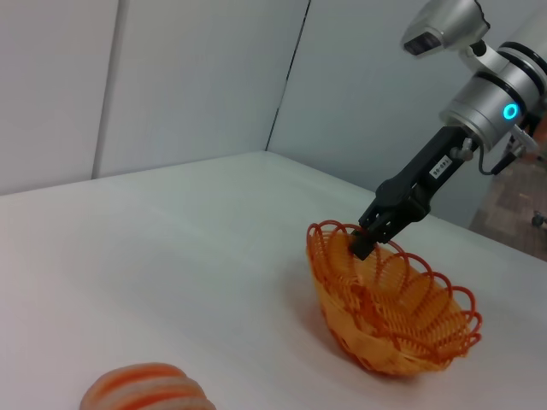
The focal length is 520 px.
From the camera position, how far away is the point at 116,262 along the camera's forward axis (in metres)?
0.407

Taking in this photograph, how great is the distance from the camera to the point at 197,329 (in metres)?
0.353

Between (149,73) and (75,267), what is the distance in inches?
10.20

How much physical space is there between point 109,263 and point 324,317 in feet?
0.562

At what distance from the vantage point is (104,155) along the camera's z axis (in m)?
0.556

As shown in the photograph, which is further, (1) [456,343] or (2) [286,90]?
(2) [286,90]

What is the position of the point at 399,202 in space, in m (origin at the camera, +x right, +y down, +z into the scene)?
(0.103, -0.005, 0.409)

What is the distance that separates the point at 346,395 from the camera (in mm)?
331

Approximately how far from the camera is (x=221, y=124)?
0.734 m

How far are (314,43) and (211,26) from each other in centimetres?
25.2

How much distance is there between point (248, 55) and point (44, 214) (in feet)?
1.259

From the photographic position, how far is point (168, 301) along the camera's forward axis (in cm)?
37.5

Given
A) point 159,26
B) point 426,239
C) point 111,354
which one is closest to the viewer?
point 111,354

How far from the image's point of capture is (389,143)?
0.814 meters

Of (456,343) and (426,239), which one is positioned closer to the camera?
(456,343)

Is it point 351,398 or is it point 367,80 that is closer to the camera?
point 351,398

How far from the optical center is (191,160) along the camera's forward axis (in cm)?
70.3

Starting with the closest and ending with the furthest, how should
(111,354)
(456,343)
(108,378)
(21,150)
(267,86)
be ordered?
1. (108,378)
2. (111,354)
3. (456,343)
4. (21,150)
5. (267,86)

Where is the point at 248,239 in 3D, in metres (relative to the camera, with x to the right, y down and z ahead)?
(-0.020, 0.032, 0.517)

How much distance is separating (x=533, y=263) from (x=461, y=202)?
13.7 centimetres

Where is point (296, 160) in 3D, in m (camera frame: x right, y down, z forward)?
(0.048, -0.081, 0.883)

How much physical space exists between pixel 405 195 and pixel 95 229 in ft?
0.854

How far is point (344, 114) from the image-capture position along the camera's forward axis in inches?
32.72
